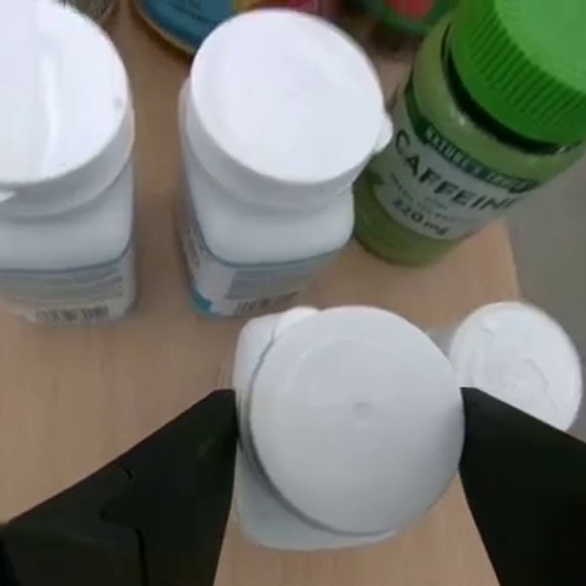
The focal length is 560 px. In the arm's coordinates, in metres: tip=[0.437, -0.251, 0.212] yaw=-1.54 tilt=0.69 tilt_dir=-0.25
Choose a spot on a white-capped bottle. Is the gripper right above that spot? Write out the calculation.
White-capped bottle: pixel (350, 415)
Spot straight below the gripper: (343, 406)
Offset right in the picture ≈ -0.004 m
Offset up in the picture ≈ -0.004 m
Picture right, in the arm's axes = (cos(yaw), sin(yaw)) = (cos(-1.54), sin(-1.54)) = (0.031, -1.000)
Picture up, in the arm's axes = (-sin(yaw), cos(yaw)) = (1.000, 0.031)
Move = offset right × picture right + offset up × picture up = -0.004 × (0.031, -1.000) + (-0.004) × (1.000, 0.031) = (-0.004, 0.004) m
Target = tip + move = (0.437, -0.251) + (-0.004, 0.004) = (0.433, -0.247) m
Distance to move = √((-0.004)² + 0.004²) = 0.006 m
Lined up (within 0.02 m)? 0.006 < 0.02, so yes
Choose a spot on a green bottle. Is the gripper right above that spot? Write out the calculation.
Green bottle: pixel (493, 120)
Spot straight below the gripper: (343, 406)
Offset right in the picture ≈ 0.037 m
Offset up in the picture ≈ 0.067 m
Picture right, in the arm's axes = (cos(yaw), sin(yaw)) = (cos(-1.54), sin(-1.54)) = (0.031, -1.000)
Picture up, in the arm's axes = (-sin(yaw), cos(yaw)) = (1.000, 0.031)
Move = offset right × picture right + offset up × picture up = 0.037 × (0.031, -1.000) + 0.067 × (1.000, 0.031) = (0.068, -0.035) m
Target = tip + move = (0.437, -0.251) + (0.068, -0.035) = (0.505, -0.286) m
Distance to move = √(0.068² + (-0.035)²) = 0.076 m
Lined up (within 0.02 m)? 0.076 ≥ 0.02, so no
